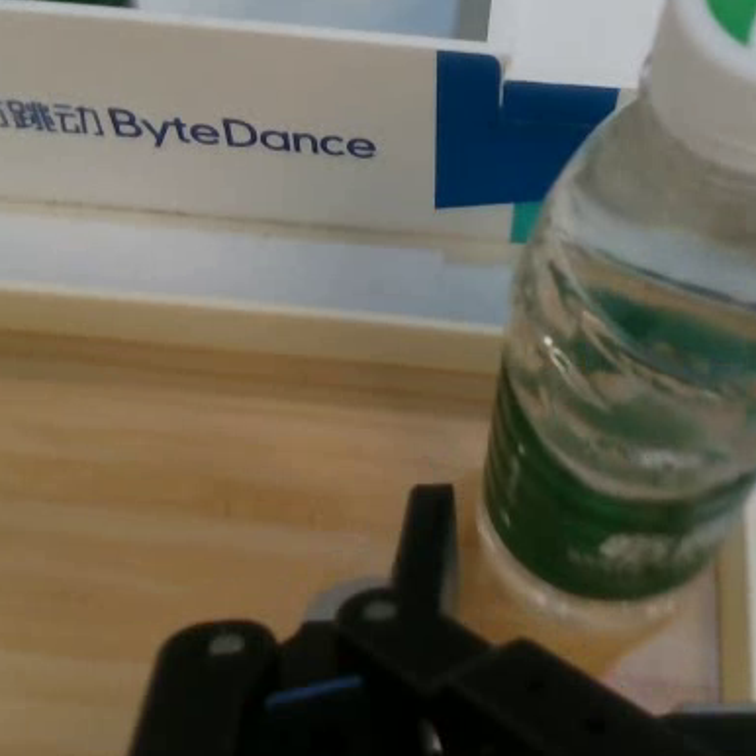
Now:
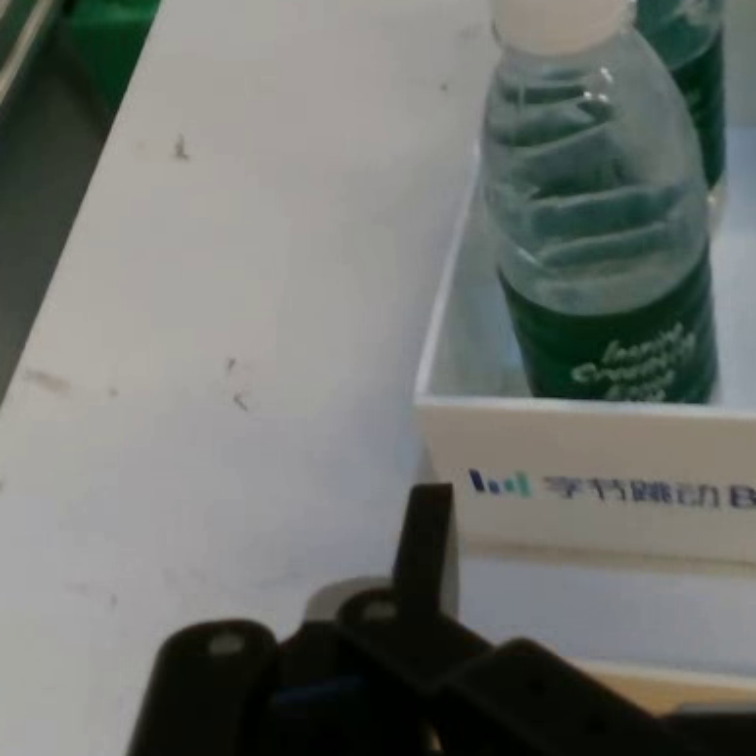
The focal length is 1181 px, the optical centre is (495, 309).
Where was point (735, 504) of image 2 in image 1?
[118, 132]
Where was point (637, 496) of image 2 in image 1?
[18, 121]
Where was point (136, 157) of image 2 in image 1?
out of view
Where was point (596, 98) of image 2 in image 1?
out of view
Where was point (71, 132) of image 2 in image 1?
out of view
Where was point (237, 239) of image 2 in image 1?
out of view
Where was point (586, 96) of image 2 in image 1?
out of view
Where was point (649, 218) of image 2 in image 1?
out of view
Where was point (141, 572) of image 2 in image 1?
out of view
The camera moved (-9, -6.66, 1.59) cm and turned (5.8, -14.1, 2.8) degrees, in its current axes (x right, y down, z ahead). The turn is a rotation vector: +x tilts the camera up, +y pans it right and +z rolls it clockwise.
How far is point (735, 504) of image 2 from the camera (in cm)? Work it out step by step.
In image 1: (118, 132)
Lens distortion: small
Corrected for the turn = (118, 132) rotated by (-5.8, 14.1, -2.8) degrees = (418, 269)
Shift in x = 418 - 735 = -317 px
Pixels from centre = 418 - 495 = -77 px
Depth = (focal length × move right - pixels from centre × move ahead) / shift = (1181 × (-9) - (-77) × 1.59) / (-317) = (-10629 - (-122.43)) / (-317) = -10506.57 / (-317) = 33.1 cm
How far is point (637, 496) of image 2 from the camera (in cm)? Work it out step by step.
In image 1: (18, 121)
Lens distortion: small
Corrected for the turn = (18, 121) rotated by (-5.8, 14.1, -2.8) degrees = (329, 266)
Shift in x = 329 - 637 = -308 px
Pixels from centre = 329 - 495 = -166 px
Depth = (focal length × move right - pixels from centre × move ahead) / shift = (1181 × (-9) - (-166) × 1.59) / (-308) = (-10629 - (-263.94)) / (-308) = -10365.06 / (-308) = 33.7 cm
